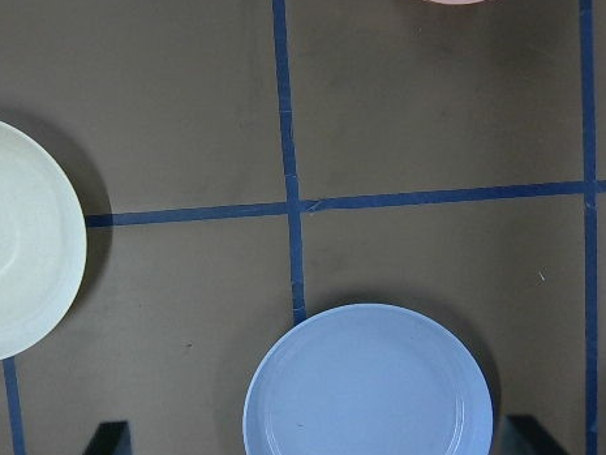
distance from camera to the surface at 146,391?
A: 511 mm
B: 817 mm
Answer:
A
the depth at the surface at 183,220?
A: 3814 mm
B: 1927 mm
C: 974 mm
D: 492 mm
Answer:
D
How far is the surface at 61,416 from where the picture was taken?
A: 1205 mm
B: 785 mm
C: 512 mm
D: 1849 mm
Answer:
C
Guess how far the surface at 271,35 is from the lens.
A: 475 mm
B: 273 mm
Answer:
A
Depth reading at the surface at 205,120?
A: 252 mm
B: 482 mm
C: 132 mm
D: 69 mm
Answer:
B
